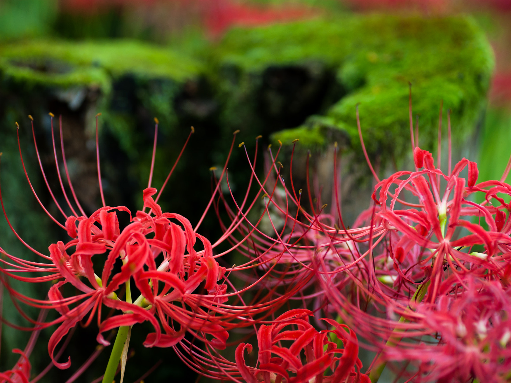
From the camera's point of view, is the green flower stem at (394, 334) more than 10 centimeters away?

Yes

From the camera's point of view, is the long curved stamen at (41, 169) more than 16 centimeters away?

Yes

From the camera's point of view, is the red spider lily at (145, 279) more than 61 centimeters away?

No

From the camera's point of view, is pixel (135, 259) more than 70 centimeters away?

No

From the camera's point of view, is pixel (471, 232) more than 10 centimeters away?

Yes

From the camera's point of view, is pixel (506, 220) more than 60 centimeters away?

No

